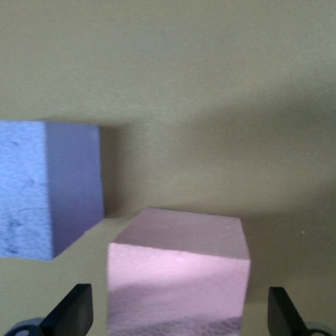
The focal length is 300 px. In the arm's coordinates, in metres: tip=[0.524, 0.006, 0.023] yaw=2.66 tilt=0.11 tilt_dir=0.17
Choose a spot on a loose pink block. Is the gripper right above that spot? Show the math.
Loose pink block: pixel (177, 278)
Where the gripper would land: (180, 302)
Error right in the picture ≈ 0.005 m
Error up in the picture ≈ 0.031 m
Picture right, in the arm's axes = (cos(yaw), sin(yaw)) = (cos(2.66), sin(2.66)) = (-0.886, 0.463)
Picture up, in the arm's axes = (-sin(yaw), cos(yaw)) = (-0.463, -0.886)
Move = error right * picture right + error up * picture up = 0.005 * (-0.886, 0.463) + 0.031 * (-0.463, -0.886) = (-0.019, -0.025) m
Goal = tip + move = (0.524, 0.006) + (-0.019, -0.025) = (0.505, -0.019) m
Distance to move = sqrt((-0.019)^2 + (-0.025)^2) = 0.031 m
Lined up (within 0.02 m)? 0.031 >= 0.02, so no
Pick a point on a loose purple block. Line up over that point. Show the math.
Loose purple block: pixel (19, 186)
Where the gripper would land: (180, 302)
Error right in the picture ≈ -0.062 m
Error up in the picture ≈ 0.070 m
Picture right, in the arm's axes = (cos(yaw), sin(yaw)) = (cos(2.66), sin(2.66)) = (-0.886, 0.463)
Picture up, in the arm's axes = (-sin(yaw), cos(yaw)) = (-0.463, -0.886)
Move = error right * picture right + error up * picture up = -0.062 * (-0.886, 0.463) + 0.070 * (-0.463, -0.886) = (0.023, -0.091) m
Goal = tip + move = (0.524, 0.006) + (0.023, -0.091) = (0.547, -0.085) m
Distance to move = sqrt(0.023^2 + (-0.091)^2) = 0.094 m
Lined up to begin with (within 0.02 m)? 0.094 >= 0.02, so no
